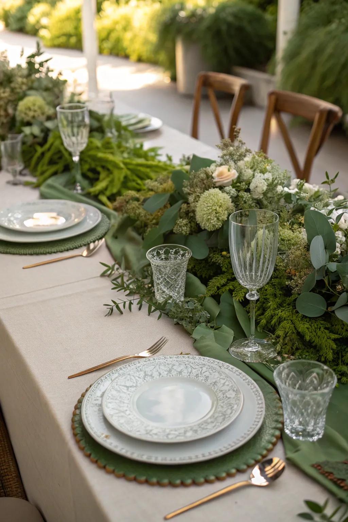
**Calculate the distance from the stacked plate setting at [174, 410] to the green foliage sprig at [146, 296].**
approximately 1.3 ft

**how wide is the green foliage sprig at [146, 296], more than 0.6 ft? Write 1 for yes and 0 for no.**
0

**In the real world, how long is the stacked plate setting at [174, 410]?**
approximately 0.8 ft

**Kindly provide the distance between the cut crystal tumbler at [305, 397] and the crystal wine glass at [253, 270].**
approximately 0.9 ft

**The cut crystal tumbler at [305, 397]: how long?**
approximately 0.3 ft

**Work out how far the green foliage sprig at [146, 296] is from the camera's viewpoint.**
approximately 5.2 ft

